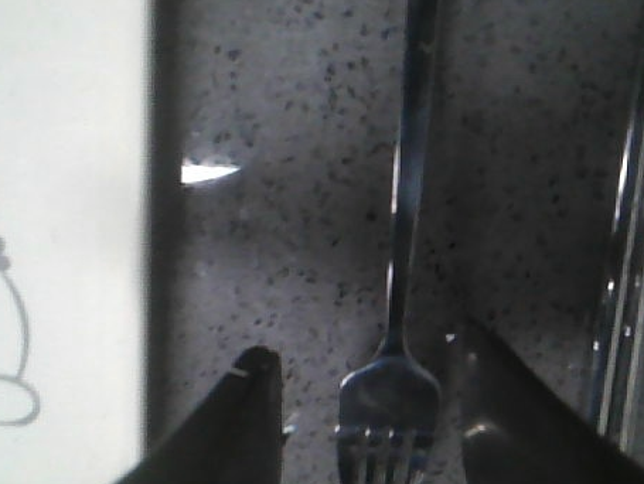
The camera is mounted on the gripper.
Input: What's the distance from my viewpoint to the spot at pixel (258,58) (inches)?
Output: 6.2 inches
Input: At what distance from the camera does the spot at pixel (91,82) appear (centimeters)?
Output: 15.9 centimeters
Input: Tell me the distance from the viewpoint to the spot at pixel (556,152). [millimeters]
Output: 160 millimeters
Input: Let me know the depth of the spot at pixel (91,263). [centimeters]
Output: 17.0 centimeters
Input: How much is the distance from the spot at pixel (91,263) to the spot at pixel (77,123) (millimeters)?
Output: 33 millimeters
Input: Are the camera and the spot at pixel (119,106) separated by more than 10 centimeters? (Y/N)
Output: Y
